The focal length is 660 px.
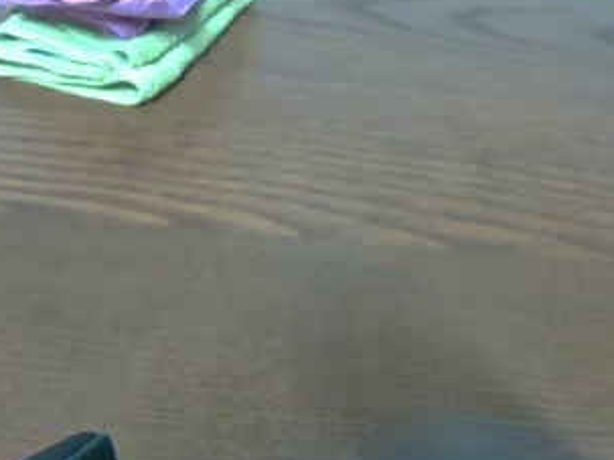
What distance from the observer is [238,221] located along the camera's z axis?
1.097 feet

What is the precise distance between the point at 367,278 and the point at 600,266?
0.384 feet

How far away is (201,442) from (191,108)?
218 millimetres

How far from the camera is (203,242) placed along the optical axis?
32.4 centimetres

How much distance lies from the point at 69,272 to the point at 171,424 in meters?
0.094

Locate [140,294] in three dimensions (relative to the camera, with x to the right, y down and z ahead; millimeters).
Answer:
(-70, 28, 301)

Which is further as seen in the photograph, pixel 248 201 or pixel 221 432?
pixel 248 201

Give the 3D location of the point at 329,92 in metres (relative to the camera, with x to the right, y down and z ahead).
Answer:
(0.015, -0.087, 0.420)

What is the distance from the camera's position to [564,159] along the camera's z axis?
0.371 metres

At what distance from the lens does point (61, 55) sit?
40.9 cm

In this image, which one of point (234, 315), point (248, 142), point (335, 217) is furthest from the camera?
point (248, 142)

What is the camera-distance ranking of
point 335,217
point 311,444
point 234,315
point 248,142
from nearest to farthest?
point 311,444
point 234,315
point 335,217
point 248,142

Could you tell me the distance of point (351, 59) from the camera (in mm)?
449

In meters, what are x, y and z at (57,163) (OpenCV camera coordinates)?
(-0.127, -0.035, 0.367)

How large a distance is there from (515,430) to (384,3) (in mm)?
369

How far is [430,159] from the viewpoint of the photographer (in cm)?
37.0

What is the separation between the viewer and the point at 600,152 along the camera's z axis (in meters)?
0.376

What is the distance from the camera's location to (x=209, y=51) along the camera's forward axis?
45.2cm

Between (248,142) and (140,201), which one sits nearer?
(140,201)

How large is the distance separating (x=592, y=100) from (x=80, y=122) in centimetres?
31.8

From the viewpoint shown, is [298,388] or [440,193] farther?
[440,193]

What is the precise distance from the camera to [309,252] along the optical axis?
0.319m

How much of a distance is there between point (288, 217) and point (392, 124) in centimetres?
10.2
